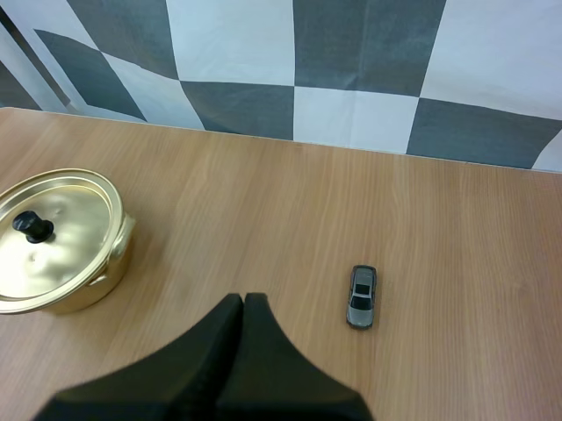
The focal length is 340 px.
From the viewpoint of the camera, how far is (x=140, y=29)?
43.1 cm

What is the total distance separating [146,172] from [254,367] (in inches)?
17.83

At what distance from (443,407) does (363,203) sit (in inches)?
8.92

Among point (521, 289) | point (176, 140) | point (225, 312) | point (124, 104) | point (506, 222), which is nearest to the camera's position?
point (225, 312)

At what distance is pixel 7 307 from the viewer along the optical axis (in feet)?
1.005

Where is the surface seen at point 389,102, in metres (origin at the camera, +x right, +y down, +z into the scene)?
(0.130, -0.138, 0.417)

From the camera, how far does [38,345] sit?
1.176 feet

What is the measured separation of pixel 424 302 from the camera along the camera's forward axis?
35.4 cm

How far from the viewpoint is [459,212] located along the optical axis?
0.405 metres

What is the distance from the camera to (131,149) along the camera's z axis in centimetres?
49.4

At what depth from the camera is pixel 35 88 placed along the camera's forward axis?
628 millimetres

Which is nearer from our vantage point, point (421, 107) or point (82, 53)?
point (421, 107)

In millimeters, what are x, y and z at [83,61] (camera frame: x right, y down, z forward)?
(-314, -240, 530)

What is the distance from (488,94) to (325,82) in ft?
0.602

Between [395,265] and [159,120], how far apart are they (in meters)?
0.427

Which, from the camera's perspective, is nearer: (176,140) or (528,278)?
(528,278)

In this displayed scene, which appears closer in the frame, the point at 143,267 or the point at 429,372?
the point at 429,372

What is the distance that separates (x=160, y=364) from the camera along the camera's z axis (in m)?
0.066

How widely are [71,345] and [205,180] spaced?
0.792ft

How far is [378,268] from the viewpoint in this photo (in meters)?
0.377

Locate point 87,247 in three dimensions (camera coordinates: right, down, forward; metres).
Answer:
(-0.196, 0.034, 0.338)

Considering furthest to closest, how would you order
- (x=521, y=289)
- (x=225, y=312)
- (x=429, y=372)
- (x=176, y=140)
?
(x=176, y=140), (x=521, y=289), (x=429, y=372), (x=225, y=312)

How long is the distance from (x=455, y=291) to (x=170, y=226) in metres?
0.335
